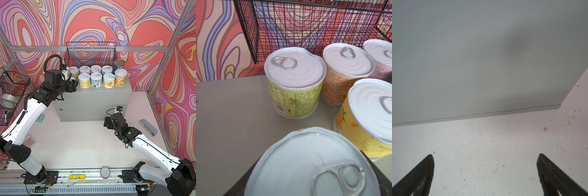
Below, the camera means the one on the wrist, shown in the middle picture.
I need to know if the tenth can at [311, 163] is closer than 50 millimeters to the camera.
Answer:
Nope
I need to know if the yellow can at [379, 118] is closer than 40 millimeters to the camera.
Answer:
Nope
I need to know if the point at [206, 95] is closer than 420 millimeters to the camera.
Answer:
Yep
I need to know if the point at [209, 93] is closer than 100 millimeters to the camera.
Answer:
Nope
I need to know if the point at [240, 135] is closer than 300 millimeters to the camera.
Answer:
Yep
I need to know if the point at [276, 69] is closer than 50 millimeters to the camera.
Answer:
Nope
